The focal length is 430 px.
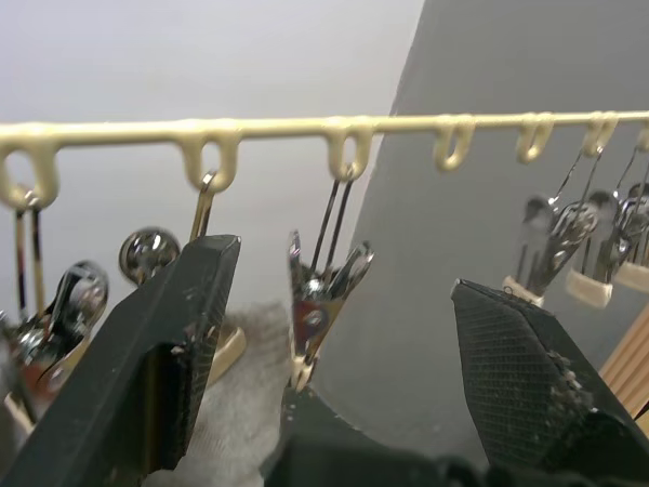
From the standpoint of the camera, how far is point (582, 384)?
0.065m

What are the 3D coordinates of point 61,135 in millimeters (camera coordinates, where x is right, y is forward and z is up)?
(-75, 120, 31)

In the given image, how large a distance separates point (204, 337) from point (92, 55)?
603 millimetres

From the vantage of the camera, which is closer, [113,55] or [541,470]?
[541,470]

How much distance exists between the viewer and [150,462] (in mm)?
67

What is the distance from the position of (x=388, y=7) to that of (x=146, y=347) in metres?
0.801

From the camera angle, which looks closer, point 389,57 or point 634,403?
point 634,403

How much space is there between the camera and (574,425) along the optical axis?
0.063m

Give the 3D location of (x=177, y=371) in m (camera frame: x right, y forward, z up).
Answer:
(-0.022, 0.063, -0.019)

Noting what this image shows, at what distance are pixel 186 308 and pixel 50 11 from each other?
1.952 feet

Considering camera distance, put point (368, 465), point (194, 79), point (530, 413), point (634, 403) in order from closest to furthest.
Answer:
point (368, 465) → point (530, 413) → point (634, 403) → point (194, 79)

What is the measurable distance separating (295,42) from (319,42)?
0.150ft

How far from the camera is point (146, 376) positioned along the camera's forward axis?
62mm

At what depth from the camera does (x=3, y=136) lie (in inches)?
4.39

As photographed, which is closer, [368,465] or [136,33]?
[368,465]

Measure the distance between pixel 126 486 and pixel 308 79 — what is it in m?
0.730

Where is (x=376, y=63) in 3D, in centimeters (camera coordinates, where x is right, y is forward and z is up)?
(9.5, 77.6, 32.7)

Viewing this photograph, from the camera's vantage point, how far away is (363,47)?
74.6cm

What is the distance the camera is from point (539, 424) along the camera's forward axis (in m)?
0.070

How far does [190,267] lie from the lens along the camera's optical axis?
3.12 inches

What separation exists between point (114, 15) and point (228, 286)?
1.906 ft

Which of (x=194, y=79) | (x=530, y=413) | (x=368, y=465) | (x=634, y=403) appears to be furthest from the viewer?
(x=194, y=79)

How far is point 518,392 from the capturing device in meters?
0.076
